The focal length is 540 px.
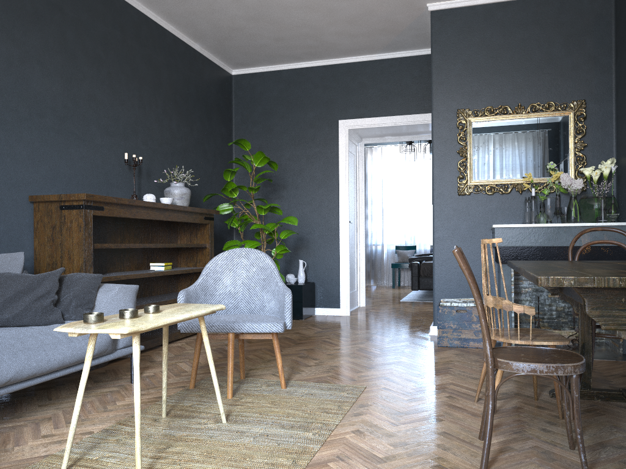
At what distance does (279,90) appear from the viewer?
6557mm

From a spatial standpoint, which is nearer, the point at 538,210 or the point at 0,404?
the point at 0,404

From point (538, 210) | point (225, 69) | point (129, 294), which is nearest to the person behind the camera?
point (129, 294)

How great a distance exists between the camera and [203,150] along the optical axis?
5996 millimetres

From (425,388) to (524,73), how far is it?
3.05m

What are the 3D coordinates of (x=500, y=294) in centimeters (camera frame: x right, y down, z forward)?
(147, 40, 423)

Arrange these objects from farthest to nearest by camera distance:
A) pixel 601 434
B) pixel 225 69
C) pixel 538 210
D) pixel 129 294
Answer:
pixel 225 69 → pixel 538 210 → pixel 129 294 → pixel 601 434

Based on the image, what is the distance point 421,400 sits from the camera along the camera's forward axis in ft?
9.34

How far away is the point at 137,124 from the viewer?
15.8ft

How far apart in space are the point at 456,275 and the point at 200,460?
3330 mm

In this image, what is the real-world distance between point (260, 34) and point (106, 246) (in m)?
2.96

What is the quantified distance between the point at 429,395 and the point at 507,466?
0.95 metres

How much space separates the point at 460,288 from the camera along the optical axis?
15.9 ft

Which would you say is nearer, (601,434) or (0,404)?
(601,434)

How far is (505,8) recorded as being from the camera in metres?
4.75

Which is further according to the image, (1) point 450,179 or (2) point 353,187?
(2) point 353,187

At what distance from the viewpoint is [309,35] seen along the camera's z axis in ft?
18.5

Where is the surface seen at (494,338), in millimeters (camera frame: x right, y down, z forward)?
(879, 459, 2620)

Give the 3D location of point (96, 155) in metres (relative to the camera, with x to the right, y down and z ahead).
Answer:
(-1.72, -0.70, 4.30)

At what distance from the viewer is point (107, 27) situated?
4.44m

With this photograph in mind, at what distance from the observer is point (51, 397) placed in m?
2.97

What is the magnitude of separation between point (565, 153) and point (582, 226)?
33.9 inches

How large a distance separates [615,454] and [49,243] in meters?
3.40
